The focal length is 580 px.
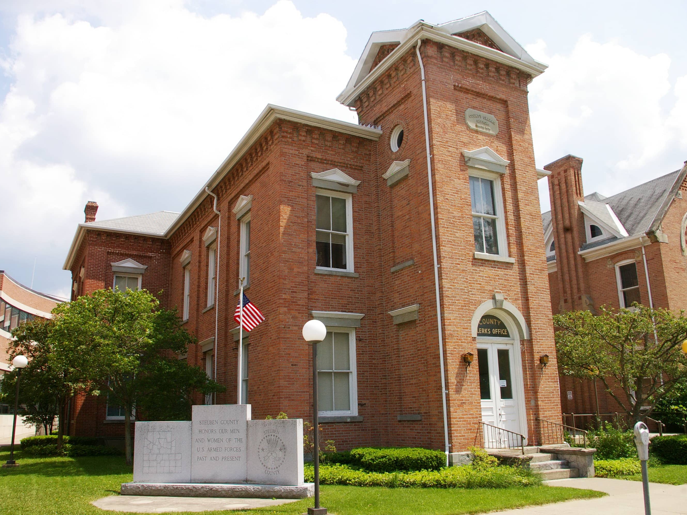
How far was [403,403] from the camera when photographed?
14406 mm

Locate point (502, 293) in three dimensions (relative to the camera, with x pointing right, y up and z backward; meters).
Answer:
(3.99, -0.90, -14.60)

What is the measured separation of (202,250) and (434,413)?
12.2 metres

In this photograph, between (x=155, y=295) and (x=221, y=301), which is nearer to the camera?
(x=221, y=301)

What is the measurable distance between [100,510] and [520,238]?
37.4 feet

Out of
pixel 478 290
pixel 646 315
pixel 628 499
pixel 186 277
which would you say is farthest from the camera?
pixel 186 277

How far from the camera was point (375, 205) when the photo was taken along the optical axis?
54.4 ft

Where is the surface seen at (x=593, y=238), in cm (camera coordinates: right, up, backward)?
(1101, 82, -2567)

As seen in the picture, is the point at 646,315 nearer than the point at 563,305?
Yes

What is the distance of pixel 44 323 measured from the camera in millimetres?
22282

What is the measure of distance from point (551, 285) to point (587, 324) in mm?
10485

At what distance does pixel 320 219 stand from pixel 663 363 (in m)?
10.3

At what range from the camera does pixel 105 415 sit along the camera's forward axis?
2363cm

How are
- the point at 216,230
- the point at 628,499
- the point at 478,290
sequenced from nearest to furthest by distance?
the point at 628,499 → the point at 478,290 → the point at 216,230

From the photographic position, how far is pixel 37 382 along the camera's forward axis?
2109 centimetres

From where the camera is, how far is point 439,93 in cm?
1503

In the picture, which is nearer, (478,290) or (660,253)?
(478,290)

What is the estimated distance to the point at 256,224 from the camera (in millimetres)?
16999

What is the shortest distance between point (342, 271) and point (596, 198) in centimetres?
1858

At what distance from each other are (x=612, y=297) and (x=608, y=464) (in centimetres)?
1299

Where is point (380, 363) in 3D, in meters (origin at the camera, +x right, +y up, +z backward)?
(0.96, -2.79, -15.33)

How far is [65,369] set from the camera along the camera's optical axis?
20179 mm

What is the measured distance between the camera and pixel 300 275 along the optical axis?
15.1 meters
